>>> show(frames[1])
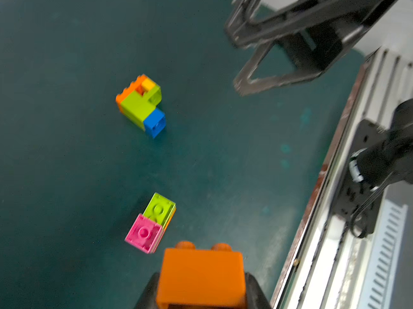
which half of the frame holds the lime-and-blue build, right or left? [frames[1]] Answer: left
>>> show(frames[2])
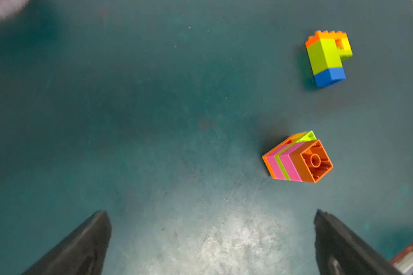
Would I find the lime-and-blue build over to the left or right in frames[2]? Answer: right
